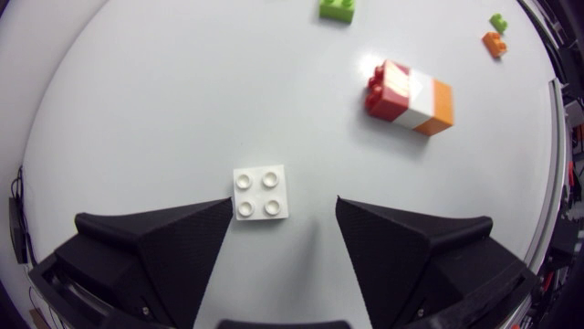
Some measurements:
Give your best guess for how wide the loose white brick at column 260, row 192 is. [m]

Just about 0.031 m.

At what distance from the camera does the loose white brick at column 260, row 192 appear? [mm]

Roughly 118 mm.

